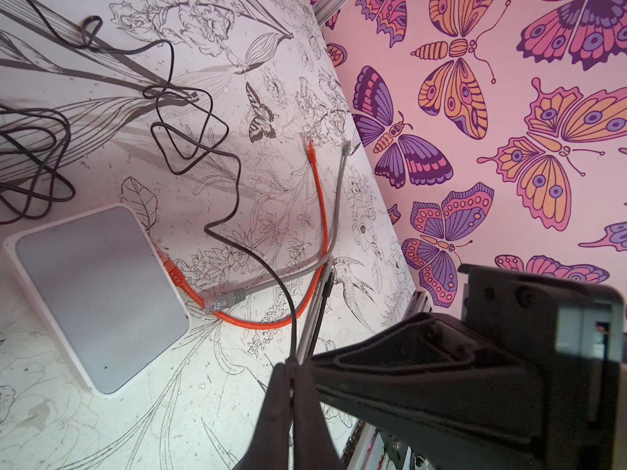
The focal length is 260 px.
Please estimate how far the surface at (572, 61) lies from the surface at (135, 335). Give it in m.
0.748 m.

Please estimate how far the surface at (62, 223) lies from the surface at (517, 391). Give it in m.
0.233 m.

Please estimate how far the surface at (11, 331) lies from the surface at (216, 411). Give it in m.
0.150 m.

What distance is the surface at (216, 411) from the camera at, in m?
0.218 m.

